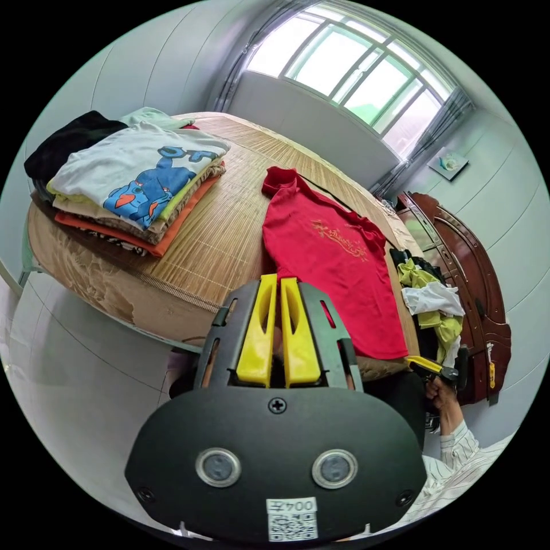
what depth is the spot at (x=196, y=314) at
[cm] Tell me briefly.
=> Looking through the camera, the spot at (x=196, y=314) is about 26.2 centimetres away.
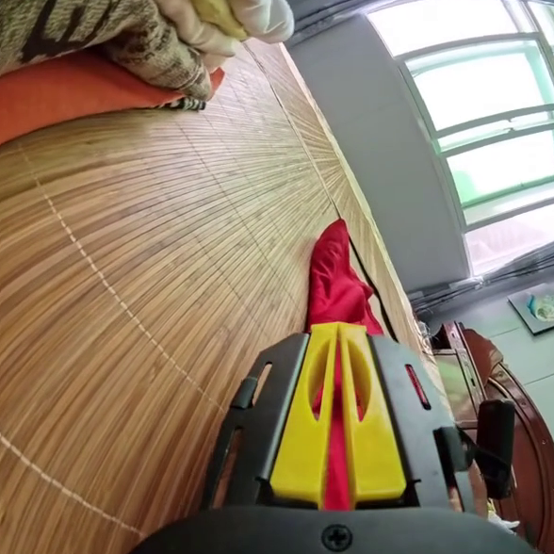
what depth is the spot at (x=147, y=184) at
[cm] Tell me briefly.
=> Looking through the camera, the spot at (x=147, y=184) is about 17.9 centimetres away.
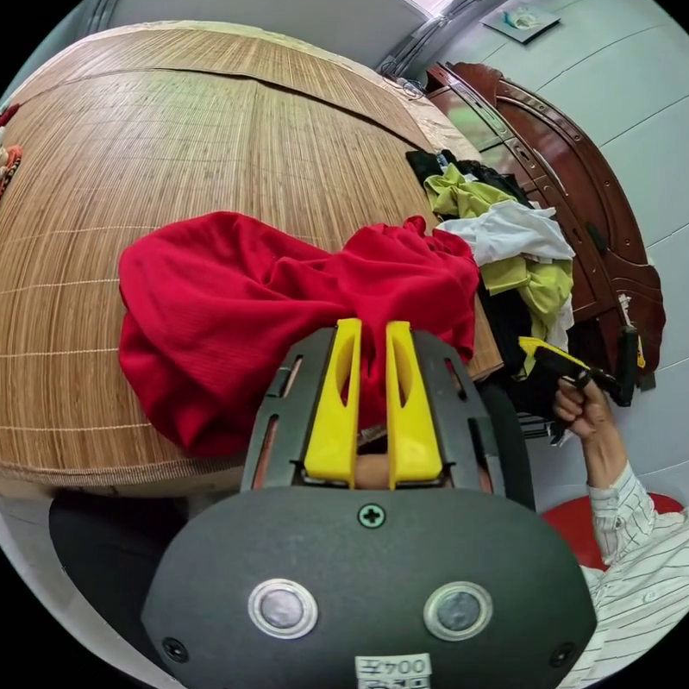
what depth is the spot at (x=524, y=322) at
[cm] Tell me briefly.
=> Looking through the camera, the spot at (x=524, y=322) is about 53.7 centimetres away.
